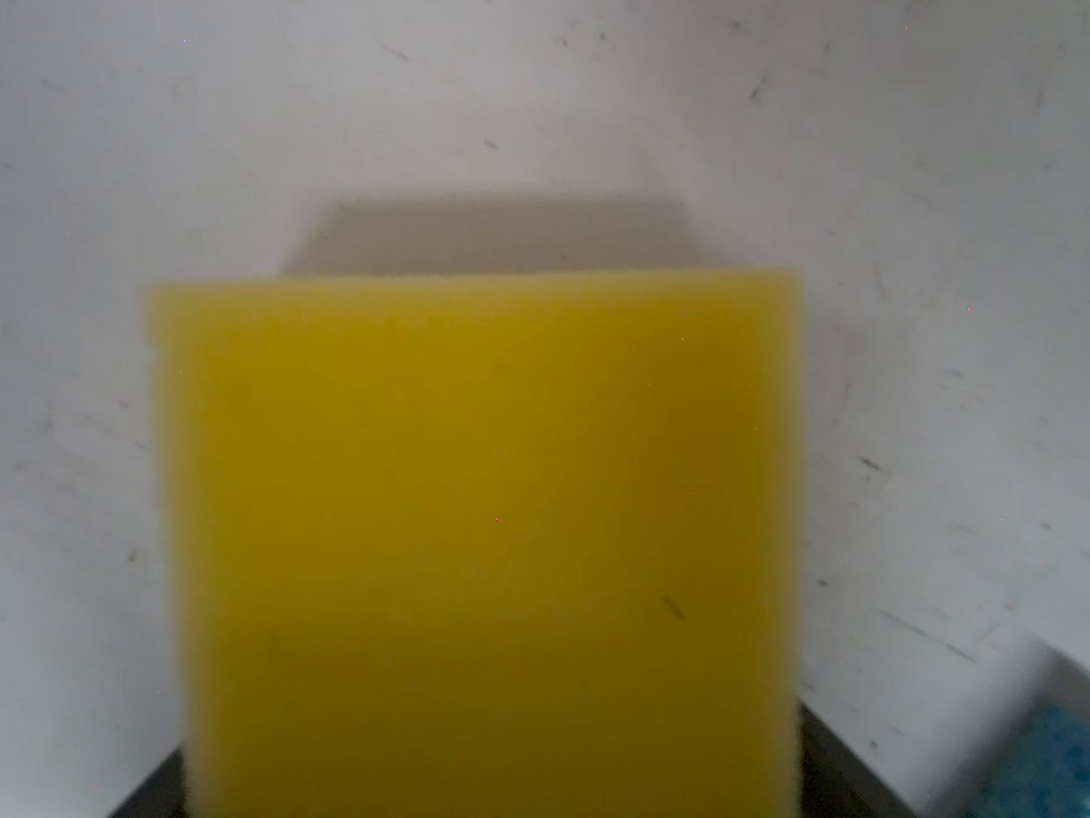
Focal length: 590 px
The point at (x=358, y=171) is 0 millimeters above the table.
